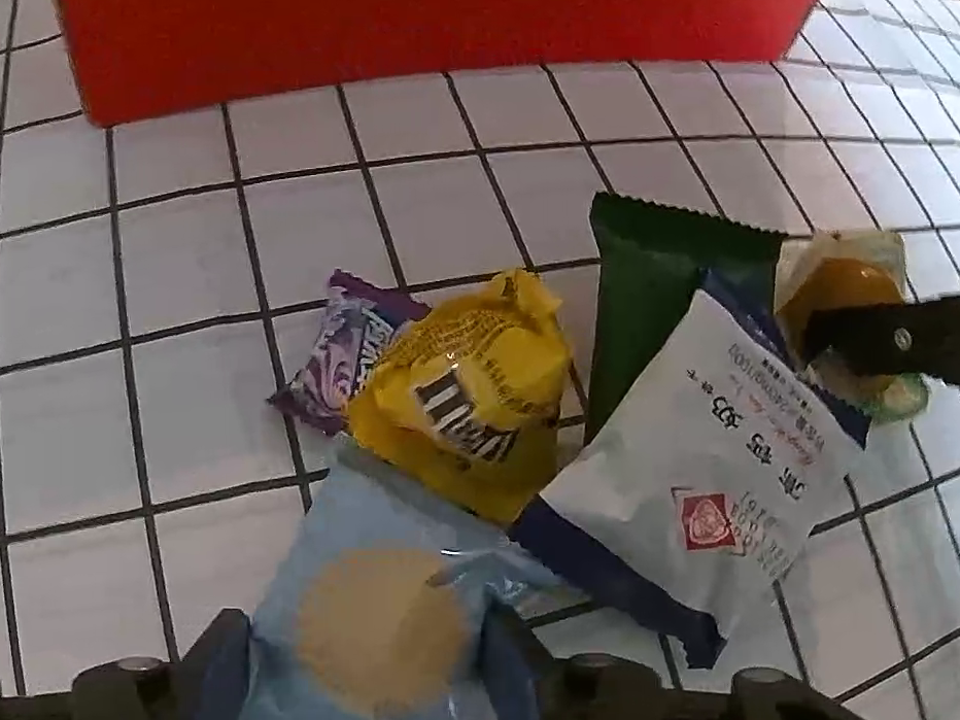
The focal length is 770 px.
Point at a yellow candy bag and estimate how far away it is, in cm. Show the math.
Location: (463, 400)
Endpoints: (406, 330), (556, 435)
Size in the image = √((556 − 406)² + (435 − 330)²) = 183 px
Real size ≈ 4.1 cm
Depth = focal length × real size / size in the image = 770 × 4.1 / 183 = 17.3 cm
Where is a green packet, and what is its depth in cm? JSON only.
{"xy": [657, 250], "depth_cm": 16.9}
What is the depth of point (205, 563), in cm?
17.6
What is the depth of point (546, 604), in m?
0.18
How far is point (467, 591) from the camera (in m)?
0.14
